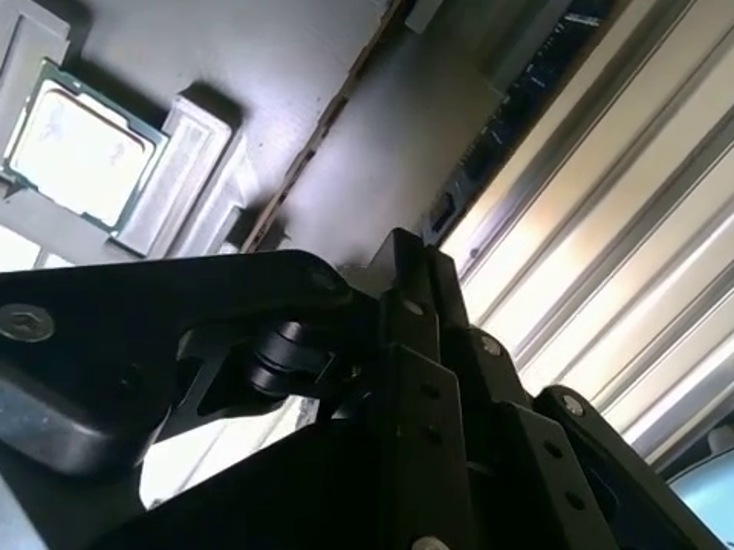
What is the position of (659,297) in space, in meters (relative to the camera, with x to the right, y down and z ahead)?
(0.103, 0.008, 0.207)

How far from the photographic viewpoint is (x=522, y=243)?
20.1 centimetres

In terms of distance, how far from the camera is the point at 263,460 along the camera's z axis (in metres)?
0.077

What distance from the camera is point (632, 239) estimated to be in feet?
0.651

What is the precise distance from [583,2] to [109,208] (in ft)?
0.460

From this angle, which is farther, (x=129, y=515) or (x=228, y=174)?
(x=228, y=174)

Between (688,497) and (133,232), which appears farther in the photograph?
(688,497)

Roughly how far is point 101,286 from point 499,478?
63mm

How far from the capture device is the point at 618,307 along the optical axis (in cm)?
21.0

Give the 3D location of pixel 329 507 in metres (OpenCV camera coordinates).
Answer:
(-0.004, 0.028, 0.072)

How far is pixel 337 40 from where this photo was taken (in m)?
0.167

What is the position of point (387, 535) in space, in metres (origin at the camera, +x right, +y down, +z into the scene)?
(0.002, 0.027, 0.061)

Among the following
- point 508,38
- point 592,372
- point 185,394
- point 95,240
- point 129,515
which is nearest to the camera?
point 129,515

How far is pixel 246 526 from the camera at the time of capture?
0.067m

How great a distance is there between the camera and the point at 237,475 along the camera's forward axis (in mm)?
74

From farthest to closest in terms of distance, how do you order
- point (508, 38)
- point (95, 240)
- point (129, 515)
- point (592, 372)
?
1. point (592, 372)
2. point (95, 240)
3. point (508, 38)
4. point (129, 515)

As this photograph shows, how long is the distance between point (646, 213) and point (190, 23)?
150 millimetres

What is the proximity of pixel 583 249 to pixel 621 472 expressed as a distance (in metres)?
0.116

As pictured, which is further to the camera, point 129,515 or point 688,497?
point 688,497

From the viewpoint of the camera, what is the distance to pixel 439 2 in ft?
0.494

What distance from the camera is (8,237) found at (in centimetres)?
20.6

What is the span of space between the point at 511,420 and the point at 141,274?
0.061 metres

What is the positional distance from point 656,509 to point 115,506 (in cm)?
7.7
